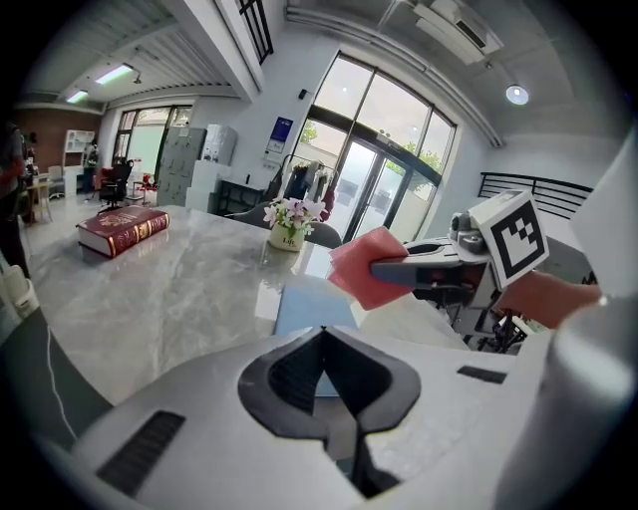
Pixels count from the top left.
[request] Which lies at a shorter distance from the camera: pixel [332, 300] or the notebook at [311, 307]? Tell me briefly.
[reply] The notebook at [311, 307] is the nearer one.
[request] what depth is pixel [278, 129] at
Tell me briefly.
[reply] The depth is 2.33 m.
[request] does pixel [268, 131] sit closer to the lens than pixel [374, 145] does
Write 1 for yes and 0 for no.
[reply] 1
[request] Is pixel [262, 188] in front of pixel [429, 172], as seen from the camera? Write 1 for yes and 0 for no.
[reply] 1
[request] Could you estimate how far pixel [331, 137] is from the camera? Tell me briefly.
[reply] Maybe 2.71 m.
